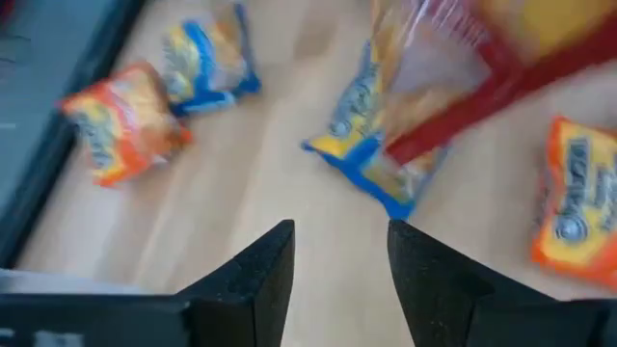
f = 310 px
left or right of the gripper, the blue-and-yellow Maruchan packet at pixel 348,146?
right

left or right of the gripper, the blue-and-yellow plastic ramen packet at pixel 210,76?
left

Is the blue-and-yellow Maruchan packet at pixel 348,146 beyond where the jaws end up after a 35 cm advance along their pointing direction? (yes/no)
no

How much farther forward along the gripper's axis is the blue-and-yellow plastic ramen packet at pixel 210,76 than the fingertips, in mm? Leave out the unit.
282

